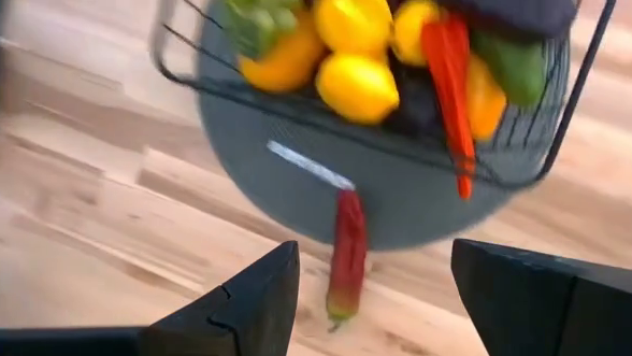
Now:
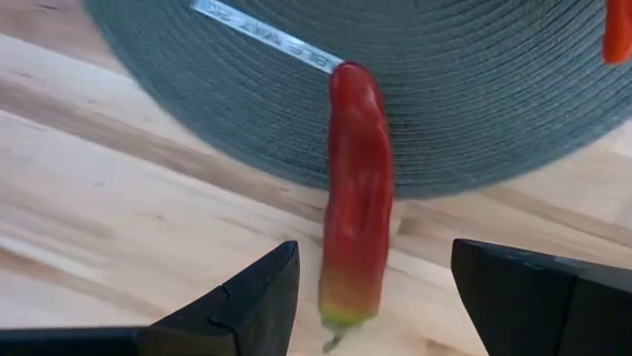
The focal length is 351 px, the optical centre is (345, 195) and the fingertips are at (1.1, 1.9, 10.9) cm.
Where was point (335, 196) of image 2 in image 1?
[337, 248]
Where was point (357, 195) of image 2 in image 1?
[348, 248]
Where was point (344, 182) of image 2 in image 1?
[342, 242]
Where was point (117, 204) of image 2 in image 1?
[215, 247]
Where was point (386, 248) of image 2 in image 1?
[362, 277]
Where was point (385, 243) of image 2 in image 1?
[362, 274]
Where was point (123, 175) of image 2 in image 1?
[219, 231]
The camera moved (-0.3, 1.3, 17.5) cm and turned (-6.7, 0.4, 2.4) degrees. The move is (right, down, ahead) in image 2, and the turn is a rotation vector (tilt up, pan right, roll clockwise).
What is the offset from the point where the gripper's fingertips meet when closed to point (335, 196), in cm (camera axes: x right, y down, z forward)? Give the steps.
In image 1: (337, 248)
Lens distortion: small, but the shift is too small to rely on once the turn is undone
Estimated depth ≈ 17.3 cm
Right of the camera = (x − centre x) × depth / focal length = (335 − 345) × 17.3 / 351 = -0.5 cm
Down from the camera = (y − centre y) × depth / focal length = (196 − 195) × 17.3 / 351 = 0.0 cm
Offset = (right, down, depth) − fingertips = (-0.5, 0.0, 17.3) − (1.1, 1.9, 10.9) = (-1.6, -1.9, 6.4) cm
If I closed now, would that point be between the fingertips? no
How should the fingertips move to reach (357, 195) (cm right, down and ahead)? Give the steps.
In image 1: (348, 248)
Lens distortion: small, but the shift is too small to rely on once the turn is undone
Estimated depth ≈ 16.8 cm
Right of the camera = (x − centre x) × depth / focal length = (357 − 345) × 16.8 / 351 = 0.6 cm
Down from the camera = (y − centre y) × depth / focal length = (195 − 195) × 16.8 / 351 = 0.0 cm
Offset = (right, down, depth) − fingertips = (0.6, 0.0, 16.8) − (1.1, 1.9, 10.9) = (-0.5, -1.9, 5.9) cm
If I closed now, would that point be between the fingertips? no
